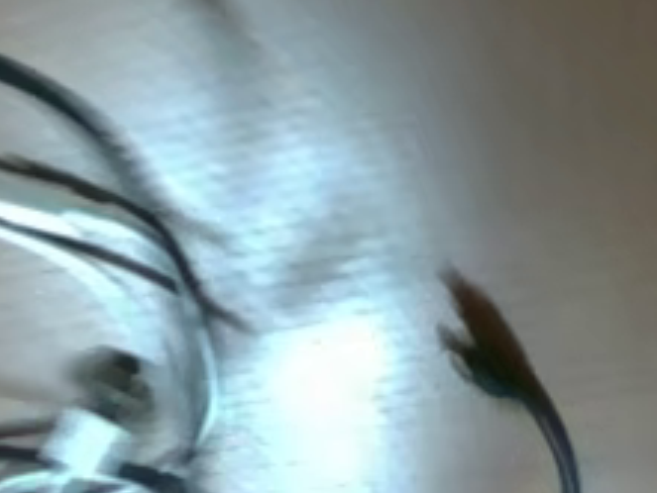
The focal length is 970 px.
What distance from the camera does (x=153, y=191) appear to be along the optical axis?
0.217 metres

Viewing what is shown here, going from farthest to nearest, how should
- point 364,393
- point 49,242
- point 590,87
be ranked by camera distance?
point 364,393 > point 49,242 > point 590,87

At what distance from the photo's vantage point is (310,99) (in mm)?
206

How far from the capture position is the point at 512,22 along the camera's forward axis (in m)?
0.196

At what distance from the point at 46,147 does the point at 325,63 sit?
0.065 metres

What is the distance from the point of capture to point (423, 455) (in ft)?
0.846

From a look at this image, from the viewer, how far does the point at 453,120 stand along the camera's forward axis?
0.682 ft

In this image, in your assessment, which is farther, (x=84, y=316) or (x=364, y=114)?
(x=84, y=316)

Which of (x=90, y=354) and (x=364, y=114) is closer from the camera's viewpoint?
(x=364, y=114)

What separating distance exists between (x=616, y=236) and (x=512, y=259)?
0.079 ft

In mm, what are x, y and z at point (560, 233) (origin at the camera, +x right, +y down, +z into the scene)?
(53, -3, 222)

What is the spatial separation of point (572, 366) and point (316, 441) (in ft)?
0.223

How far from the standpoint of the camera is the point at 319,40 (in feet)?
0.652

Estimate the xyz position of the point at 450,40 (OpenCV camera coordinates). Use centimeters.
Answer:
(2.5, -4.3, 19.8)

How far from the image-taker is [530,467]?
26.0 centimetres

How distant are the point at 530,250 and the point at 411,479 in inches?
2.96

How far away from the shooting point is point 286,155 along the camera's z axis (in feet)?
0.697

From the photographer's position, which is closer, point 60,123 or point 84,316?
point 60,123

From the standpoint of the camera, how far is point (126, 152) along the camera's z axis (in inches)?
8.36

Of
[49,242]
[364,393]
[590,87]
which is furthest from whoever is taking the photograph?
[364,393]

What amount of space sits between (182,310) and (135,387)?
2.7 cm

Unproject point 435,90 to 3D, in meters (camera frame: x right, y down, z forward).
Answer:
(0.023, -0.033, 0.204)
